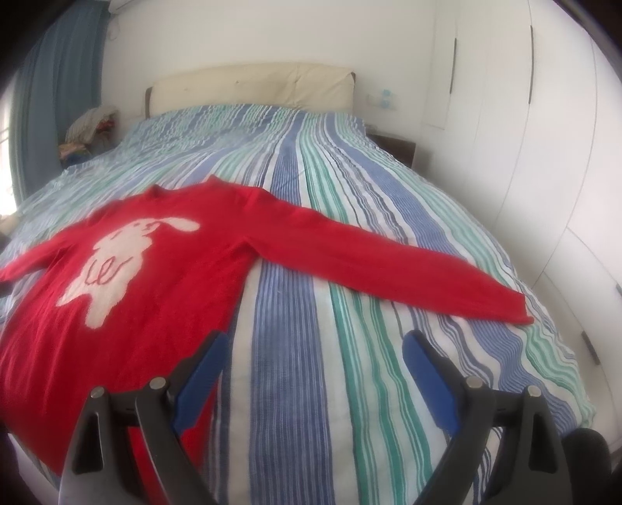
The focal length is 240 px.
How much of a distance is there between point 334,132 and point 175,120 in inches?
43.04

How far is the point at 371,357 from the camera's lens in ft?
0.547

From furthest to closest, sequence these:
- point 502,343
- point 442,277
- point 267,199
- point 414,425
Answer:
point 267,199, point 442,277, point 502,343, point 414,425

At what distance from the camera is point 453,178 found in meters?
1.292

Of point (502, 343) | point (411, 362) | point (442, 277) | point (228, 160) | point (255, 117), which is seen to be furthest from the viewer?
point (255, 117)

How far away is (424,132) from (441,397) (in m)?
2.092

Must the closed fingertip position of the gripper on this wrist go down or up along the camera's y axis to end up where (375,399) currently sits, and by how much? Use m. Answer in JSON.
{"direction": "down", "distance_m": 0.052}

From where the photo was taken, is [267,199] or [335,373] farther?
[267,199]

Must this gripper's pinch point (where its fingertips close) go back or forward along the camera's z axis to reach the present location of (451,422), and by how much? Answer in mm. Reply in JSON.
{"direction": "back", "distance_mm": 72}

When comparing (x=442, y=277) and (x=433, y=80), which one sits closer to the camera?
(x=442, y=277)

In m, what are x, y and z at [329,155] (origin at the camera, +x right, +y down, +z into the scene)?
(0.040, -0.294, 0.588)

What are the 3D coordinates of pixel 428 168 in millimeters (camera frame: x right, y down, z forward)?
(888, -764, 1596)

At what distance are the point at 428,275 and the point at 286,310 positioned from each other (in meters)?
0.158

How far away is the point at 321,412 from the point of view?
0.133 m

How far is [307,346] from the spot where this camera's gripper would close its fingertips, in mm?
49

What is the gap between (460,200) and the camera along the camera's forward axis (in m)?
1.239

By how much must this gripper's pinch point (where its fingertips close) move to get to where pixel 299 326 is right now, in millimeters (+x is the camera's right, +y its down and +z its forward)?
(-13, 10, 56)

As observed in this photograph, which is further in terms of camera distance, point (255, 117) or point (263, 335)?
point (255, 117)

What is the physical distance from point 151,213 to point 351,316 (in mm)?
338

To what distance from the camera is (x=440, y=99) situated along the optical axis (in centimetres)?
128.7

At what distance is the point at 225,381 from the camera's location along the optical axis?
0.142 metres

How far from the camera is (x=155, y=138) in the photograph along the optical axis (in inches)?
43.87

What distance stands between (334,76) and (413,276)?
169.6 centimetres

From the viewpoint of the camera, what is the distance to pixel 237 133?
106.1 cm

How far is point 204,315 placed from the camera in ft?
0.576

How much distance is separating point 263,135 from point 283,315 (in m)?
1.087

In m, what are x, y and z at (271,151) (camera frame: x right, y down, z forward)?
(-0.126, -0.341, 0.645)
